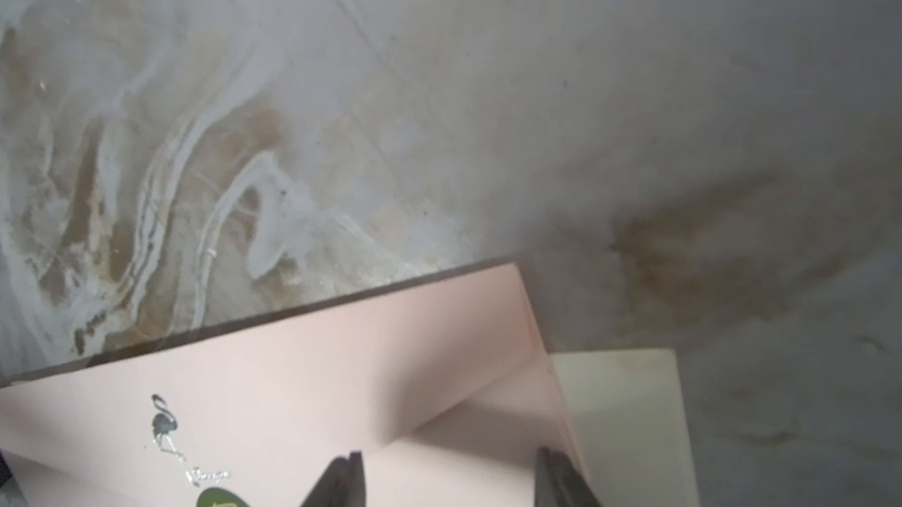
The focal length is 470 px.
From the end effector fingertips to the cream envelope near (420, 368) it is 2 centimeters.
